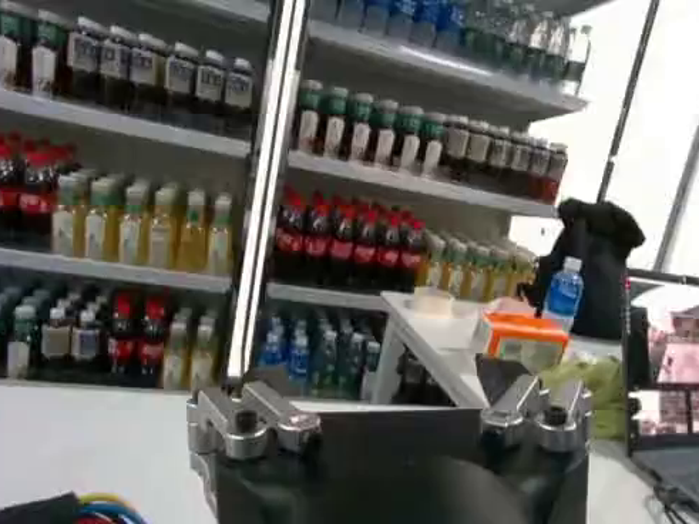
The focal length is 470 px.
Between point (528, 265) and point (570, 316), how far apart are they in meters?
0.610

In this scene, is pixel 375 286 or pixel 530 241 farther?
pixel 530 241

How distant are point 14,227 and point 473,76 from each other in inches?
50.66

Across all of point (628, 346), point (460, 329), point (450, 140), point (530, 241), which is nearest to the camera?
point (628, 346)

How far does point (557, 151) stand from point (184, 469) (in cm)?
140.8

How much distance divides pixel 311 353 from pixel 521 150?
888mm

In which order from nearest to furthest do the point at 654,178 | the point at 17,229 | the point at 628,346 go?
the point at 628,346, the point at 17,229, the point at 654,178

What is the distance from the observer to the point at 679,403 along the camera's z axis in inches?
23.90

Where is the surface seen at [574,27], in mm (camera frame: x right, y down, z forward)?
(692, -718, 1414)

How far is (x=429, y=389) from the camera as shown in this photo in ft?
4.866

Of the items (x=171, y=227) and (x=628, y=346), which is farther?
(x=171, y=227)

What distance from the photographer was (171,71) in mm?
1198

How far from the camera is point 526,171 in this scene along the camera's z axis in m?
1.449

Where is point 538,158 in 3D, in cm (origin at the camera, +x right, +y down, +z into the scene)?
(59.2, -32.1, 144.2)

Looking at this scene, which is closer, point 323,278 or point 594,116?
point 323,278

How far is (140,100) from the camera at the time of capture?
1.213 meters

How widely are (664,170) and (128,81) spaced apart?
2351 mm

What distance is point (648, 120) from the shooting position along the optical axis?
215.7 cm

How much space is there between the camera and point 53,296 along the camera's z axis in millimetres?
1335

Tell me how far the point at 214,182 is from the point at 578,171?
1.541m

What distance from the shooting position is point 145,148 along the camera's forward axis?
1.497 metres

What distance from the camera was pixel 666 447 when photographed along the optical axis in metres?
0.587

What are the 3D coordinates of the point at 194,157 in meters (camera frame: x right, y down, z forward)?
(-0.495, -0.334, 1.542)
